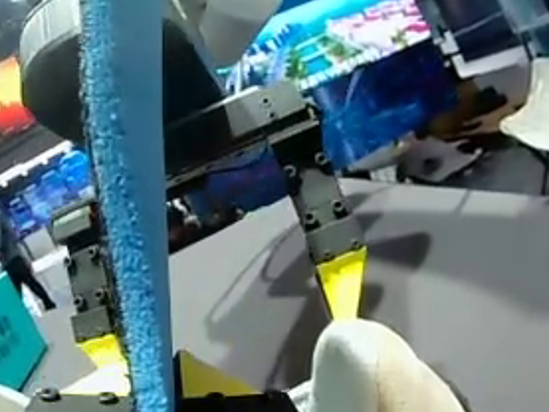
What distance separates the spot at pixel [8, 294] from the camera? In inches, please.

The distance from the camera to the spot at pixel [8, 294] is 20.6 in.

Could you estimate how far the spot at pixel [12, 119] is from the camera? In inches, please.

The spot at pixel [12, 119] is at a depth of 224.9 in.

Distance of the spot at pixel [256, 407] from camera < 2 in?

No.

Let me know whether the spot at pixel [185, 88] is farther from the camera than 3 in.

Yes.

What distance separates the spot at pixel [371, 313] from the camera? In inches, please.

The distance between the lens and the spot at pixel [371, 313] is 13.2 in.

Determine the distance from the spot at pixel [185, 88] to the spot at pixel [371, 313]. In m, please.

A string stretched from the spot at pixel [185, 88] to the spot at pixel [371, 313] would measure 0.249 m.

